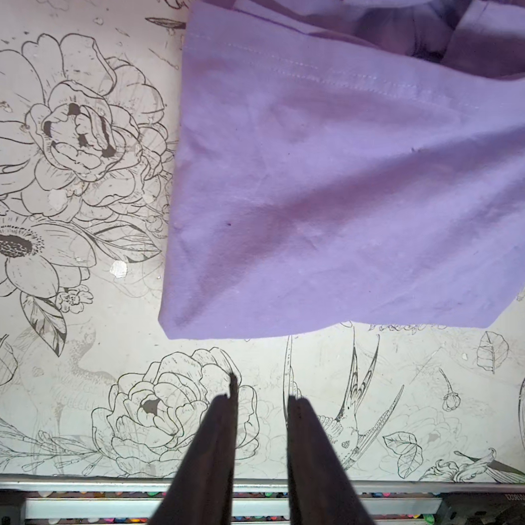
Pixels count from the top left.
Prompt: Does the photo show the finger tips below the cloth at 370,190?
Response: yes

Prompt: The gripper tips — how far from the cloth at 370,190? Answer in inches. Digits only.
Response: 5.7

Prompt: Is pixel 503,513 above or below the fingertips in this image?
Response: below

